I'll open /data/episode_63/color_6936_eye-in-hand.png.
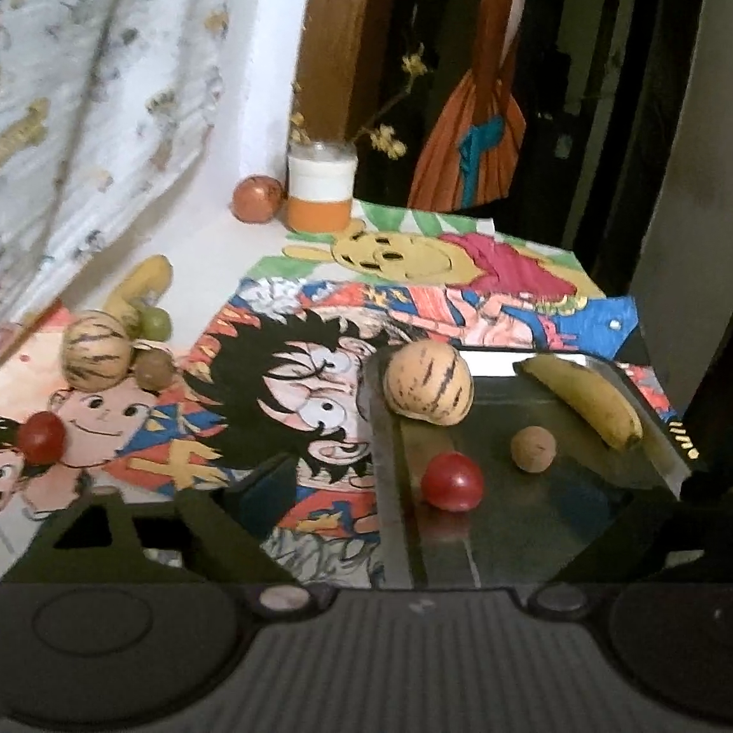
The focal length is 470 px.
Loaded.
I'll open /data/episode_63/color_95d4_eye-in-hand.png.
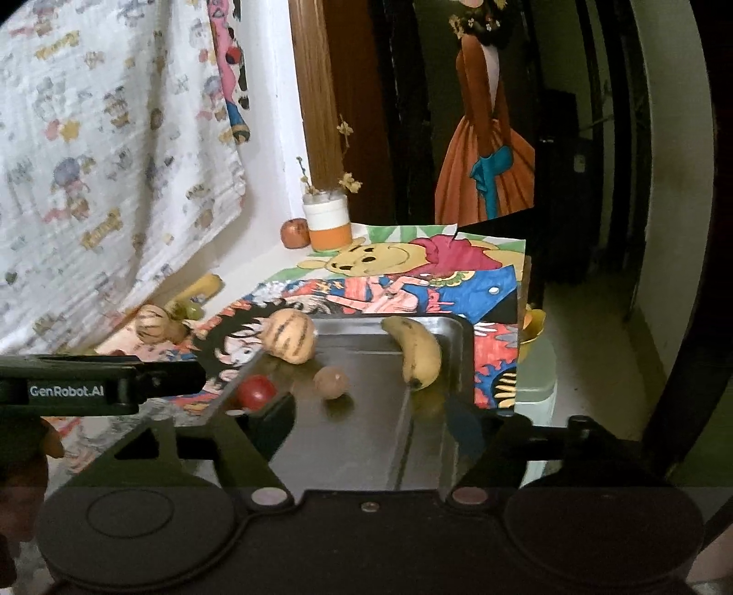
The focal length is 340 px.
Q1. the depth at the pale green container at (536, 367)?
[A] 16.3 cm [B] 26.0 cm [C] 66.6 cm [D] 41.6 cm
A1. C

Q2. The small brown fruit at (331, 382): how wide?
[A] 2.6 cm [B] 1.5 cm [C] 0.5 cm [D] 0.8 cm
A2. A

